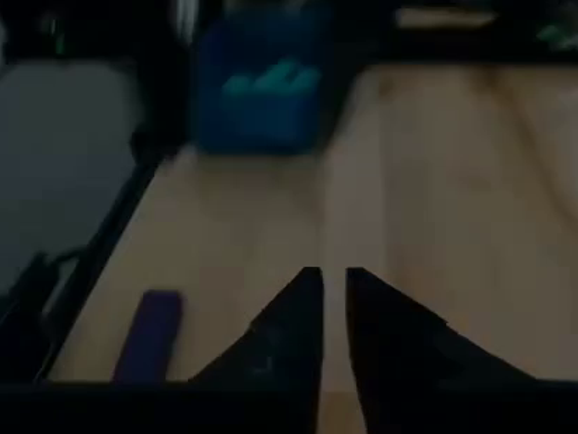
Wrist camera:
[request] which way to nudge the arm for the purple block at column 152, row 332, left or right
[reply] left
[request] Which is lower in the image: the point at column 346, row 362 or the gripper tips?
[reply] the point at column 346, row 362
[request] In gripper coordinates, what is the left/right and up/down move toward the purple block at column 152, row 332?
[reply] 3.6 inches left / 4.1 inches down
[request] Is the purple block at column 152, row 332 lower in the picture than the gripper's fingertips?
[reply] yes
